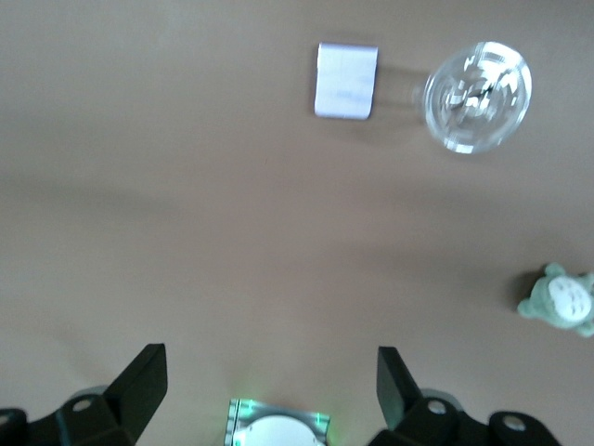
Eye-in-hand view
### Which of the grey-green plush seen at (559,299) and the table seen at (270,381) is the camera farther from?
Probably the table.

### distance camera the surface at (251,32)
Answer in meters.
The depth is 0.462 m.

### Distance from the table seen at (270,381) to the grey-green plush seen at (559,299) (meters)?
Approximately 0.491 m.

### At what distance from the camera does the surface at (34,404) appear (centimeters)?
Approximately 72.6 cm.

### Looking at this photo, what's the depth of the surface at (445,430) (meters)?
That's 0.095 m.

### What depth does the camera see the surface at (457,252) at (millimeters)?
Roughly 554 mm.

